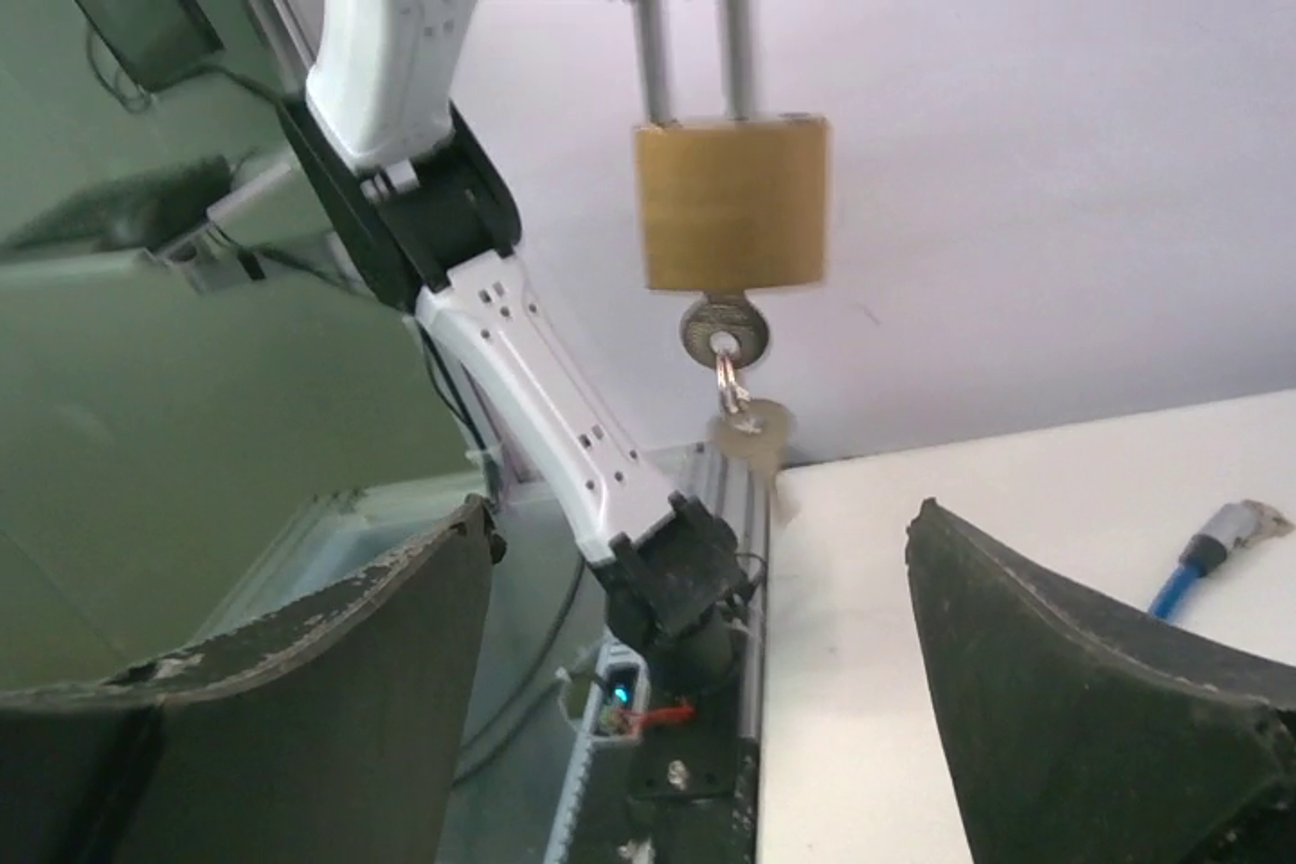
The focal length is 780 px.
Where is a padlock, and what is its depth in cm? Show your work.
Pixel: (735, 170)
Edge pixels: (635, 148), (828, 144)
Size in the image = sqrt((828 - 635)^2 + (148 - 144)^2) = 193 px
Real size ≈ 3.1 cm
Depth = focal length * real size / size in the image = 780 * 3.1 / 193 = 12.5 cm
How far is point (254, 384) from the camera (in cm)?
102.6
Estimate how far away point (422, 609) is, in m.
0.109
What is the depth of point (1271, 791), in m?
0.055
